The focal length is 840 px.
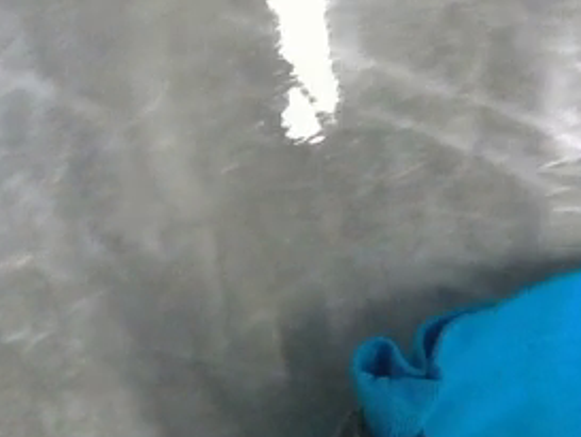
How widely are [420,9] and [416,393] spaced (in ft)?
0.23

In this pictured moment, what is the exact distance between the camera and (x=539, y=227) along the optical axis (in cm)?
16.5

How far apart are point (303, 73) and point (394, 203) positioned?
29mm

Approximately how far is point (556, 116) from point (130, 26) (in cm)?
7.9

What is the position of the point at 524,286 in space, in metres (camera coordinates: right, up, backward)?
(0.048, -0.014, -0.167)

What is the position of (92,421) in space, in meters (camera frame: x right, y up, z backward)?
(-0.036, -0.038, -0.158)

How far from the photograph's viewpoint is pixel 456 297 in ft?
0.54

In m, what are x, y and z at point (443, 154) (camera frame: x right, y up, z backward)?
(0.029, 0.012, -0.159)

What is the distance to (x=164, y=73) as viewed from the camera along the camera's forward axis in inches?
5.87

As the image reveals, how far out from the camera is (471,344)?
0.17m

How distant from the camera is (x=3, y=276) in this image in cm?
15.1

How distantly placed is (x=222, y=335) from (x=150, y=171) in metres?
0.03

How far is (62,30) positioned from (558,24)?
8.8 centimetres

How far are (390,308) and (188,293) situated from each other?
0.127 feet

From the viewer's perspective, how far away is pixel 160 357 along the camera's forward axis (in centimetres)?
15.8

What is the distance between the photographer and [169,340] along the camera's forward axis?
0.16m

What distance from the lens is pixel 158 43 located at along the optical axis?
0.486 ft

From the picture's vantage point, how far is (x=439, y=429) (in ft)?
0.55
